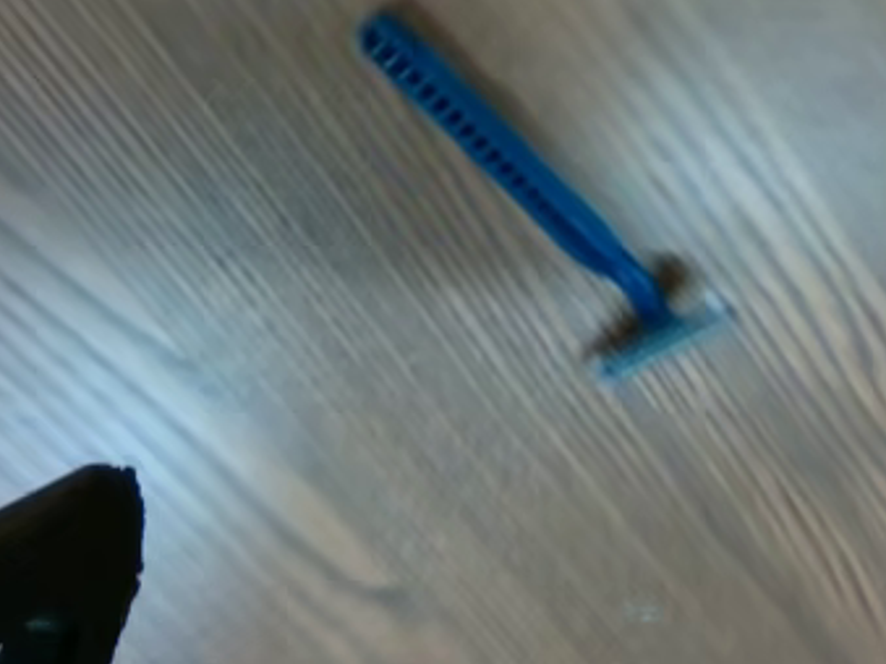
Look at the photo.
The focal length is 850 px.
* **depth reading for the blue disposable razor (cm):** 23
